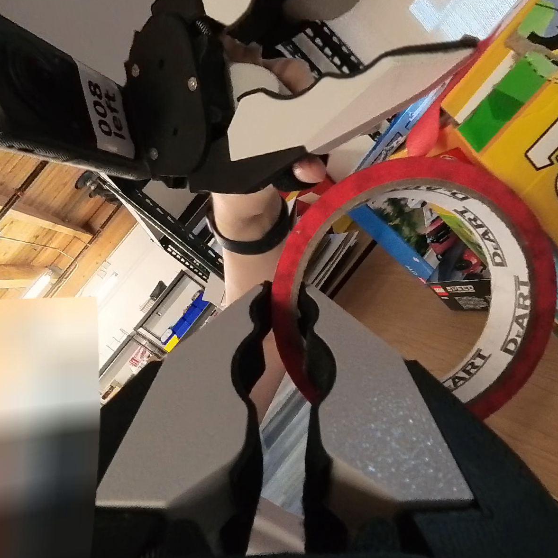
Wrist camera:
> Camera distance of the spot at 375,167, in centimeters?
about 12.4 centimeters
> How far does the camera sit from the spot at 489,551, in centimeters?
about 5.2 centimeters
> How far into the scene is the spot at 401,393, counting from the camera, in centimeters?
about 8.3 centimeters
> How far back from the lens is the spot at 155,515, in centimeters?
about 5.9 centimeters
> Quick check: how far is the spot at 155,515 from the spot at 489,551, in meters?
about 0.052 meters
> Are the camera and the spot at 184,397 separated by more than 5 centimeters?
yes
